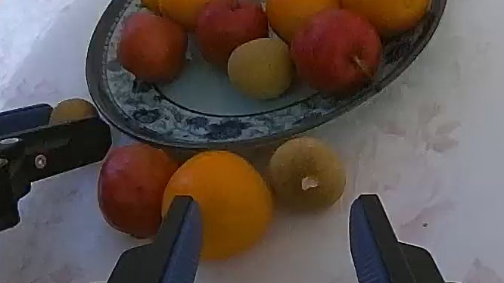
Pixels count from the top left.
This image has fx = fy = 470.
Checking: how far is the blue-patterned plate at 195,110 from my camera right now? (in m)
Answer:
0.193 meters
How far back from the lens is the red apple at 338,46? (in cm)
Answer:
15.7 centimeters
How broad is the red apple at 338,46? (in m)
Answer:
0.030 meters
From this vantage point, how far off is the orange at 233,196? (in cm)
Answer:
13.5 centimeters
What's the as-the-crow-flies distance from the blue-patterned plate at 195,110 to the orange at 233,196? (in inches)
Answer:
2.6 inches
